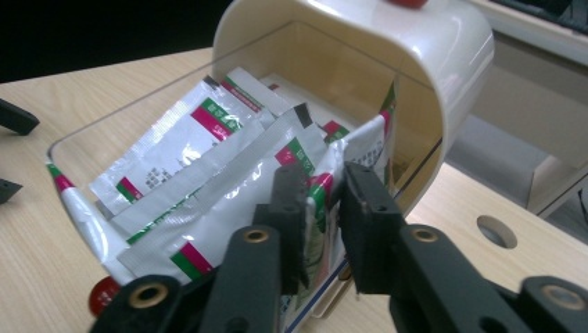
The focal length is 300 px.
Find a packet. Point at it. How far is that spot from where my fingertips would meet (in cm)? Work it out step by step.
Where the fingertips would meet: at (317, 183), depth ≈ 11.2 cm
Packet: at (208, 114), depth ≈ 15.3 cm
Forward = object depth − fingertip depth = 15.3 − 11.2 = 4.1 cm
Right of the fingertips ≈ -5.2 cm
Down from the fingertips ≈ -3.3 cm
Straight-line distance = √(forward² + right² + down²) = √(4.1² + (-5.2)² + (-3.3)²) = 7.4 cm
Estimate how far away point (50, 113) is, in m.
0.339
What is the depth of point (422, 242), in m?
0.066
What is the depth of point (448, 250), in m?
0.063
